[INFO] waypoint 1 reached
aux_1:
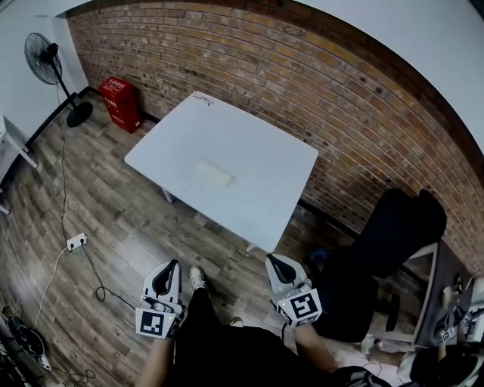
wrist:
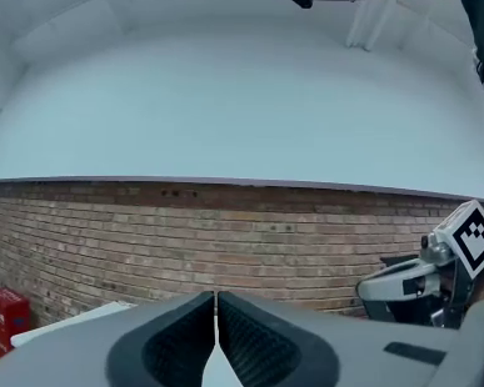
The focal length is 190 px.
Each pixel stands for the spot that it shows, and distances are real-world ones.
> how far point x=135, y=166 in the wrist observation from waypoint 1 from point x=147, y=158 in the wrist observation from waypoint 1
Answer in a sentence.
That's roughly 80 millimetres.
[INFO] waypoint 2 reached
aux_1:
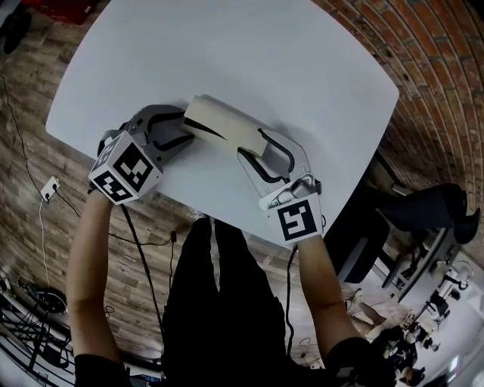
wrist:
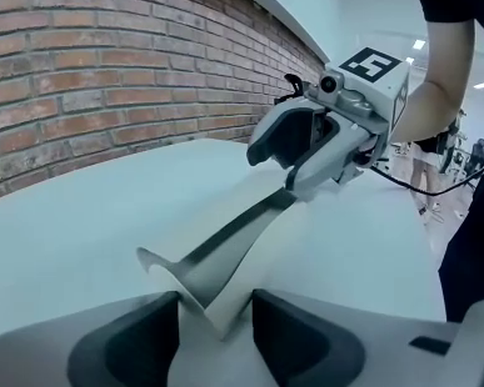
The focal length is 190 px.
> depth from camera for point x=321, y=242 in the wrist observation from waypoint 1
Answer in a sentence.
Its depth is about 996 millimetres.
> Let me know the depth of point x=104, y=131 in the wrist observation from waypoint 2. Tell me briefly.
Estimated at 446 millimetres.
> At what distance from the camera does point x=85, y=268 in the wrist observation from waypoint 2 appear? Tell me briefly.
Estimated at 120 millimetres.
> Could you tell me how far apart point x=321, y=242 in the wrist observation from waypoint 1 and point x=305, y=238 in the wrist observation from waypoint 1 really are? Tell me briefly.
Just about 89 millimetres.
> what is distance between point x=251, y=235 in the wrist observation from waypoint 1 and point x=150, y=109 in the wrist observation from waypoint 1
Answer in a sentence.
I get 972 millimetres.
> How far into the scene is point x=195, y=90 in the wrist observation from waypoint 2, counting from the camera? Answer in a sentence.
I'd say 675 millimetres.
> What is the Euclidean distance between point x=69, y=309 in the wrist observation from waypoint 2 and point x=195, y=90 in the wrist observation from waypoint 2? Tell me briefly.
Straight line: 770 millimetres.
